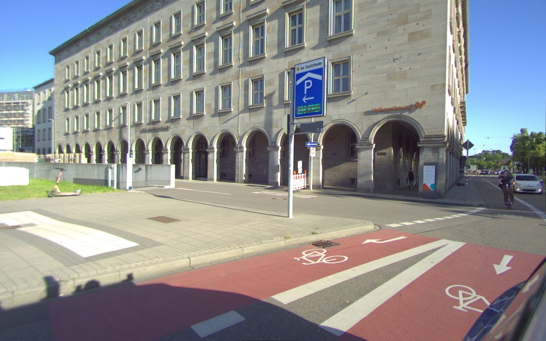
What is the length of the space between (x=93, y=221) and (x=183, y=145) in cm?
2226

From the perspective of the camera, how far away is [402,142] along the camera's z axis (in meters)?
22.4

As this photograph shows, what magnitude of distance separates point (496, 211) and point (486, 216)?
1867 mm

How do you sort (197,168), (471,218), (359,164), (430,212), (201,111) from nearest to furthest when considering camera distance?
1. (471,218)
2. (430,212)
3. (359,164)
4. (201,111)
5. (197,168)

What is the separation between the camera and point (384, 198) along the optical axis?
15283mm

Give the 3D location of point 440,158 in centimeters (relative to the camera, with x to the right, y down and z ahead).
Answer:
(944, -47, 1561)

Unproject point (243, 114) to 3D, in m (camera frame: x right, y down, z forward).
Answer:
(-2.20, -4.28, 23.94)

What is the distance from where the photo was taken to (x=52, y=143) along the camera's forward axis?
48874 millimetres

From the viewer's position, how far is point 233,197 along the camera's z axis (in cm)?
1378

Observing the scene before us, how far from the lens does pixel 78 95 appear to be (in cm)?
4318

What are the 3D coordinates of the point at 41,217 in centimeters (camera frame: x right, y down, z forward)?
(-619, 132, 766)

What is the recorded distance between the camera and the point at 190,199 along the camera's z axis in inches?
484

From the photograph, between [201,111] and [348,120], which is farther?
[201,111]

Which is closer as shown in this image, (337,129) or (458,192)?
(458,192)

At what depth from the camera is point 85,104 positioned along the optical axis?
41.9 meters

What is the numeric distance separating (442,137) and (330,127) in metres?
6.84

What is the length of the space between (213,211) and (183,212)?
0.87 m

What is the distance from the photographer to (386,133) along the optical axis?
2054cm

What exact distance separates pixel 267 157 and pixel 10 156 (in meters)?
31.4

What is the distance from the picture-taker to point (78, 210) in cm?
869

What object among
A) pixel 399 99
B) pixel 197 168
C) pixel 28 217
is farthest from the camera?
pixel 197 168

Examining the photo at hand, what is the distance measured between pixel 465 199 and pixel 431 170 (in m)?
2.23

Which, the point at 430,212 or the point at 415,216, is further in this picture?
the point at 430,212
